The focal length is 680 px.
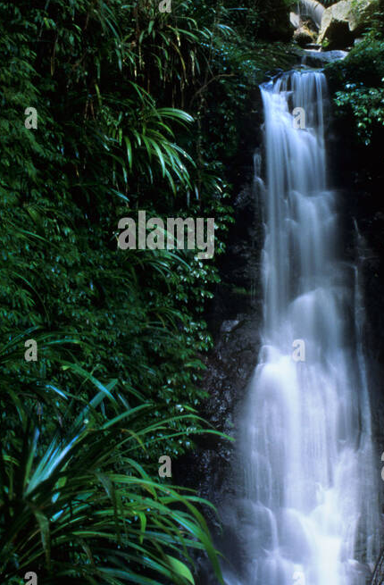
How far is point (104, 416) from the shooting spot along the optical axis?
146 inches

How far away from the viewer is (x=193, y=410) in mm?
5124

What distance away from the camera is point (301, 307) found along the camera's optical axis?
19.9 ft

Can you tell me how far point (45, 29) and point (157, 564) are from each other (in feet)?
9.94

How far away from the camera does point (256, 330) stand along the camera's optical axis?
595cm

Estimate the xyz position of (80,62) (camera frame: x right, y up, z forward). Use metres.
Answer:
(-0.70, 1.44, 4.17)

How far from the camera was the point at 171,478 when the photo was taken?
534 centimetres

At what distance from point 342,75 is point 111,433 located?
17.2 feet

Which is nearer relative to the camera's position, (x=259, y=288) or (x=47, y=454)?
(x=47, y=454)

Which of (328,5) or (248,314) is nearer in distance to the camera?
(248,314)

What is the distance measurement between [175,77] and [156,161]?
0.91 m

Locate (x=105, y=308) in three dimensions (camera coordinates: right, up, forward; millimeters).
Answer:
(-559, -102, 4356)

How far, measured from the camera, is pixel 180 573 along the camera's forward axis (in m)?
2.58

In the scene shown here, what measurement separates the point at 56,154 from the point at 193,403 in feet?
7.28

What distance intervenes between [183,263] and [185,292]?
1.29 feet

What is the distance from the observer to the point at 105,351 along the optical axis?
4.16 metres

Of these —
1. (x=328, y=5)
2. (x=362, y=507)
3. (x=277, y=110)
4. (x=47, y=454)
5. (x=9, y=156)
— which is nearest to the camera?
(x=47, y=454)

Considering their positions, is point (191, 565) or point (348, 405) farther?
point (348, 405)

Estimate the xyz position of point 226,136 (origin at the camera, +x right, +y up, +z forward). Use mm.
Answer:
(316, 1460, 6305)

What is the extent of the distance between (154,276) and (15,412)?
2231mm

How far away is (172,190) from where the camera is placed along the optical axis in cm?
511

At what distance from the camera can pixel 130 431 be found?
278 cm

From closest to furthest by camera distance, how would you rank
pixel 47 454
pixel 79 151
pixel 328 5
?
pixel 47 454, pixel 79 151, pixel 328 5
